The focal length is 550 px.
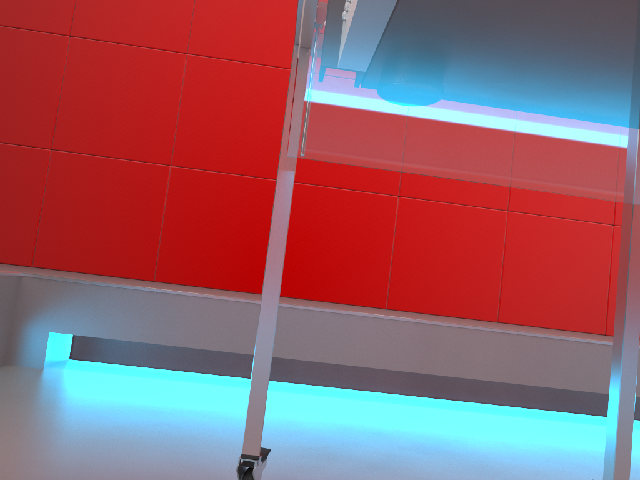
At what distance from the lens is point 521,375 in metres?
1.62

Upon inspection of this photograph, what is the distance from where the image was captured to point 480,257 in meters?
2.46

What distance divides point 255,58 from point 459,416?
5.61 ft

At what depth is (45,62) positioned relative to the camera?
2.36 m

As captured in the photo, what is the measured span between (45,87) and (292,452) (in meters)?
2.02

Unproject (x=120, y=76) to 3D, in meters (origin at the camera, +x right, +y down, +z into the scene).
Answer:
(-0.86, -0.70, 2.39)

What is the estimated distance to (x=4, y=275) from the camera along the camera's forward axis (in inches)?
56.2

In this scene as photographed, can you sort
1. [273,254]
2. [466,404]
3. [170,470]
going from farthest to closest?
[466,404] > [170,470] > [273,254]

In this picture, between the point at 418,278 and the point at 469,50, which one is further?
the point at 418,278

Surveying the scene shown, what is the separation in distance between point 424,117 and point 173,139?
2038mm

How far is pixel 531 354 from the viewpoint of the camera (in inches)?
64.1

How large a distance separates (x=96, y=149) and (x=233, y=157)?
1.89 feet

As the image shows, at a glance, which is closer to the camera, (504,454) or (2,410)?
(2,410)

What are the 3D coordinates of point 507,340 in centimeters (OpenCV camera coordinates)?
(55, 30, 162)

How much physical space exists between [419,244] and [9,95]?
186 cm

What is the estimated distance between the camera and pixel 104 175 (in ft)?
7.70

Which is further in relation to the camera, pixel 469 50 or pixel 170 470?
pixel 170 470

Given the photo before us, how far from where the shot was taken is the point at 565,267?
249 centimetres

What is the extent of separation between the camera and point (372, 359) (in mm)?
1588

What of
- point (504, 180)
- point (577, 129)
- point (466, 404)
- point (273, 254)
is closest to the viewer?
point (577, 129)

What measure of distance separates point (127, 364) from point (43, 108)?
4.17 ft

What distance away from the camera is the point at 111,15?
240 centimetres

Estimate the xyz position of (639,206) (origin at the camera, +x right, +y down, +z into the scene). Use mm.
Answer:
(473, -49, 819)
